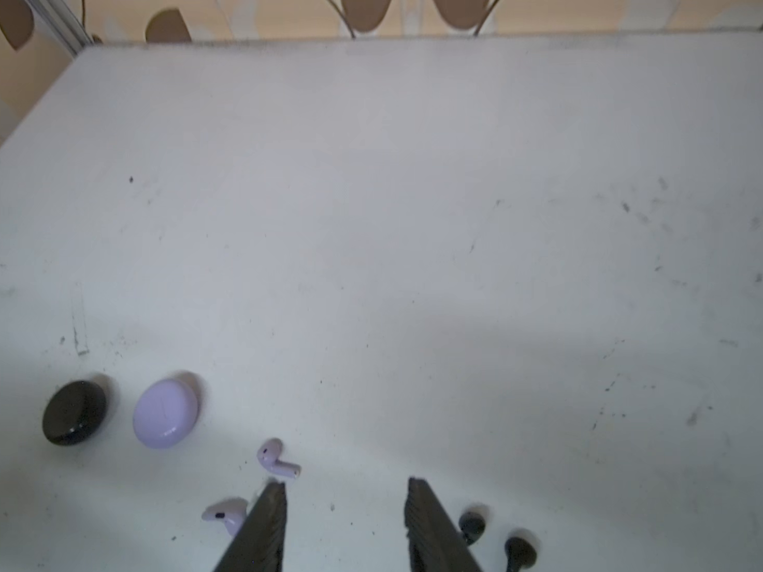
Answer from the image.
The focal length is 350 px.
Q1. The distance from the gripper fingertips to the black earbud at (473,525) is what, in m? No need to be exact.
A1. 0.16 m

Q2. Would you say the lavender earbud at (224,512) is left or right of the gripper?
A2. left

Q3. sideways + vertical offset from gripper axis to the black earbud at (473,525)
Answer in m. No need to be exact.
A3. 0.08 m right, then 0.12 m down

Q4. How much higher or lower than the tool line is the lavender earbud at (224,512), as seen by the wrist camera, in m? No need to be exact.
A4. 0.15 m down

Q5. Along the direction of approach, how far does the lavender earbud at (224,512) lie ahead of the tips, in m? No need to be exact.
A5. 0.09 m

